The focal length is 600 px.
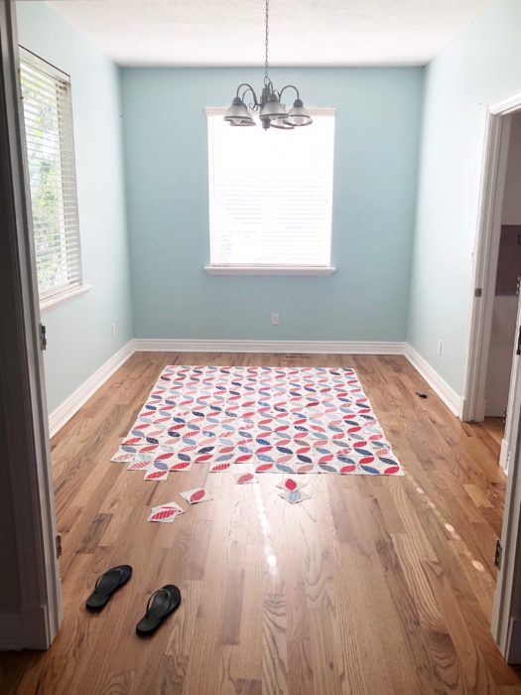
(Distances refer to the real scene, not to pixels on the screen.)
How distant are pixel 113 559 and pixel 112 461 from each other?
1000 millimetres

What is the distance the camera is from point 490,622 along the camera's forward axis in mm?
2090

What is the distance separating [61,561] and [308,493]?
122cm

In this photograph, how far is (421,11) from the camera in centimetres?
378

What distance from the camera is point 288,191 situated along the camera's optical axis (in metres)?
5.57

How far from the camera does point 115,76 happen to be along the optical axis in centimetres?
520

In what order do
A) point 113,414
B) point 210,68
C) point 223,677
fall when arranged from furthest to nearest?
point 210,68, point 113,414, point 223,677

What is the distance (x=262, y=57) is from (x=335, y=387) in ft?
9.20

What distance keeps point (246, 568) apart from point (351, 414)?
1938mm

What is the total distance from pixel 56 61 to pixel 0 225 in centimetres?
267

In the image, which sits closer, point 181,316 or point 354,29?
point 354,29

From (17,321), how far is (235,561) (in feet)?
4.38

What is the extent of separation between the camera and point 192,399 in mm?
4445

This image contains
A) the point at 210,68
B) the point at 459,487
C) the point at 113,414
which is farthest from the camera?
the point at 210,68

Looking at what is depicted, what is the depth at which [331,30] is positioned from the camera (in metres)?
4.19

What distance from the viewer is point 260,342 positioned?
19.3 feet

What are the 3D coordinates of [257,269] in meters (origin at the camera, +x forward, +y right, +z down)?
(5.66, -0.03, -0.74)

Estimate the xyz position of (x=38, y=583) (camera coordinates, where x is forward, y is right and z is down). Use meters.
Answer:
(1.92, -0.72, 0.76)

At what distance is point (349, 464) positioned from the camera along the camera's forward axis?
3.38m

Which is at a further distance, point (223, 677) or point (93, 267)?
point (93, 267)

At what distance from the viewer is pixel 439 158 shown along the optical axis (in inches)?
188

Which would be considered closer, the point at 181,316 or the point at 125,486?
the point at 125,486

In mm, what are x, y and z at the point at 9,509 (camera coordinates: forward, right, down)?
(1877, -790, 511)
